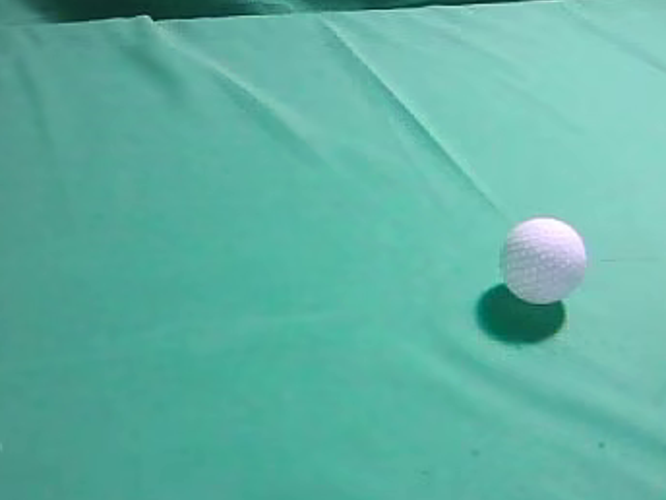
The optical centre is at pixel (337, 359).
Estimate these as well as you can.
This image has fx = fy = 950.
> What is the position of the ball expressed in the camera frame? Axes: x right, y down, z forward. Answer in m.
[0.093, -0.044, 0.428]
